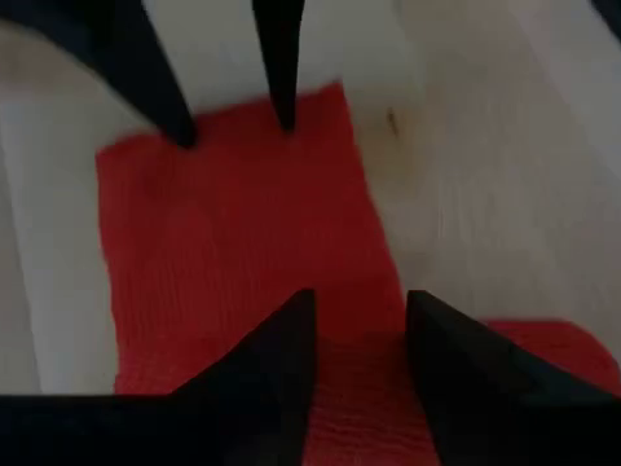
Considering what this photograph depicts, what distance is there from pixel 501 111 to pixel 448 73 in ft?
0.082

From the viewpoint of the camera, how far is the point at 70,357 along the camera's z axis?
0.144 m

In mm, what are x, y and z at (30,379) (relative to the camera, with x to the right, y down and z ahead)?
(-95, 50, 144)

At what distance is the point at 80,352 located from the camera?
0.474ft

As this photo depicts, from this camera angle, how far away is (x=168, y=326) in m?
0.136

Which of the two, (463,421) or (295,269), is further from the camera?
(295,269)

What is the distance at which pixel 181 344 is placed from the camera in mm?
134

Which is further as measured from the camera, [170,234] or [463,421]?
[170,234]

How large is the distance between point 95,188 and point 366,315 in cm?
11.3

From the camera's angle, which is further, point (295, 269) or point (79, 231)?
point (79, 231)

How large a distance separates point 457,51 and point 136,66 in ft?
0.380

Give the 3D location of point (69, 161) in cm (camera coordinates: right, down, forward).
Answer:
(-9.5, -2.8, 16.7)

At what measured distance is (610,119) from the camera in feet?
0.472

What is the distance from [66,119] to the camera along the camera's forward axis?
173 millimetres

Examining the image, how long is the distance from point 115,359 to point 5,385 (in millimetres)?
40

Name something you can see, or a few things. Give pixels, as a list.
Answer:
- roll (568, 347)

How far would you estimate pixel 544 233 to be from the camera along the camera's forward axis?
13.6cm

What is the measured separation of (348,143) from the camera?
148 mm
